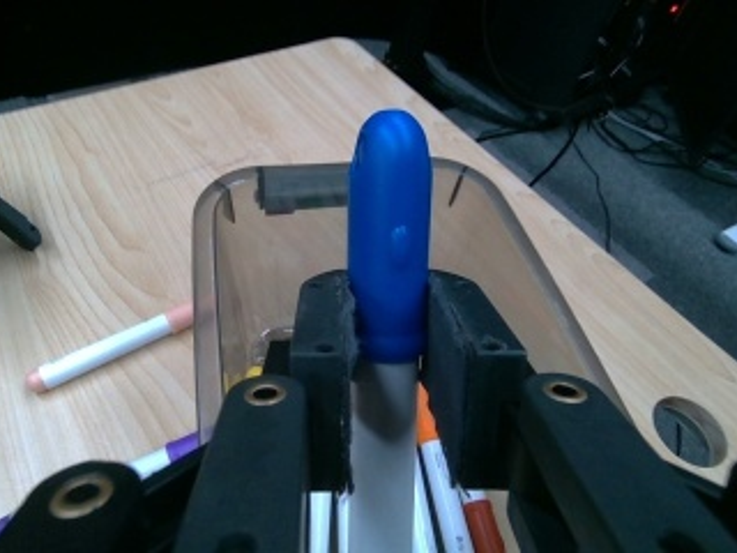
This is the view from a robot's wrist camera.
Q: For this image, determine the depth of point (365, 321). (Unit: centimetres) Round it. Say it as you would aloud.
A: ten centimetres
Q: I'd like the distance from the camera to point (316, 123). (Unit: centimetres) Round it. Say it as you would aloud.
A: fifty centimetres
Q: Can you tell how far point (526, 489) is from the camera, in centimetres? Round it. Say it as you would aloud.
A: seven centimetres
